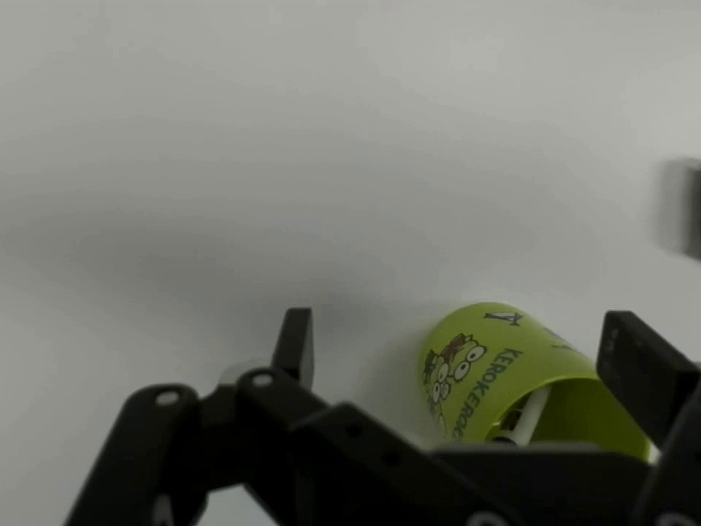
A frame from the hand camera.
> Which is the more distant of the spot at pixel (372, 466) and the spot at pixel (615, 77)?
The spot at pixel (615, 77).
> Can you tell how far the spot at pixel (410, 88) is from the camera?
276 millimeters.
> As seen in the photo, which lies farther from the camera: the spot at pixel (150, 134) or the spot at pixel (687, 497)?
The spot at pixel (150, 134).
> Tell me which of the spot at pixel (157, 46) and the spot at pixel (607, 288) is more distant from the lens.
The spot at pixel (607, 288).
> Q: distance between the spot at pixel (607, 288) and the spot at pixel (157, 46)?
282 millimeters.
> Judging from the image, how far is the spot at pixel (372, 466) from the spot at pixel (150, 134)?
228 millimeters.
